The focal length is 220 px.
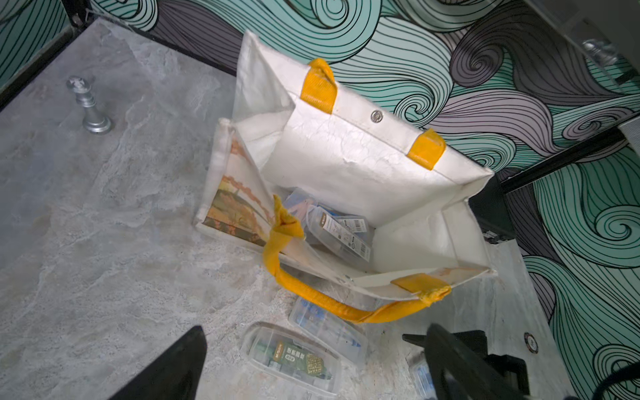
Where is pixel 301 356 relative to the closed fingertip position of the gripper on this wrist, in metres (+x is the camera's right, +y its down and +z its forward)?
(-0.019, 0.142, 0.208)

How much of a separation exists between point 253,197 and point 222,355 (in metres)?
0.201

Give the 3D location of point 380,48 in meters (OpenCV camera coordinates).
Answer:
(0.133, -0.303, 0.465)

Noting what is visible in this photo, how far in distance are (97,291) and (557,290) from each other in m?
1.000

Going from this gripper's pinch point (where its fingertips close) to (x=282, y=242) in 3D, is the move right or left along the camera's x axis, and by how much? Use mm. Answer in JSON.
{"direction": "left", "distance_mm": 27}

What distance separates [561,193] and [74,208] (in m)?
1.089

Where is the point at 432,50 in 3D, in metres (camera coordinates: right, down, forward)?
(0.241, -0.299, 0.464)

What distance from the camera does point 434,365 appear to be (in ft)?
0.286

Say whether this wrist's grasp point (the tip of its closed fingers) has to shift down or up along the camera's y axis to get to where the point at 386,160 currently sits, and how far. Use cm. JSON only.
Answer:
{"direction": "up", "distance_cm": 10.2}

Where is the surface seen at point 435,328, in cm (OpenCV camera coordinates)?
(4.7, 4.6, 8.8)

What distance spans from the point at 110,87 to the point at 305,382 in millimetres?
513

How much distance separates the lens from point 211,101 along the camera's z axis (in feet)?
1.411

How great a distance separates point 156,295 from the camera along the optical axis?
27.9 centimetres

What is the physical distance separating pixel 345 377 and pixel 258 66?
1.276 feet

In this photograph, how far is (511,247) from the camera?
65.0 cm

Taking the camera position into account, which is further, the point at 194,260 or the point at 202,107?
the point at 202,107

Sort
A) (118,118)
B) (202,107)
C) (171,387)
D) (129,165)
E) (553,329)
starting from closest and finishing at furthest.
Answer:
(171,387) < (129,165) < (118,118) < (202,107) < (553,329)

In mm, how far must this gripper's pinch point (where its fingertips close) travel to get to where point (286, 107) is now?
165

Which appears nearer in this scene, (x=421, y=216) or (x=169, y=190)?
(x=421, y=216)

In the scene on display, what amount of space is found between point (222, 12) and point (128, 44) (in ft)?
0.581

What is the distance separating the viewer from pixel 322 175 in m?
0.331

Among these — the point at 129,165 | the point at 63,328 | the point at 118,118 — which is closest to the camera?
the point at 63,328

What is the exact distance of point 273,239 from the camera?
19.0 centimetres

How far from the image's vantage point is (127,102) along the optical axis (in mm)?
362

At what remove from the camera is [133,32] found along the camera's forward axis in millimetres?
420

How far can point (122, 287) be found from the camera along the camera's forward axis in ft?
0.884

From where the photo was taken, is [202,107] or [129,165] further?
[202,107]
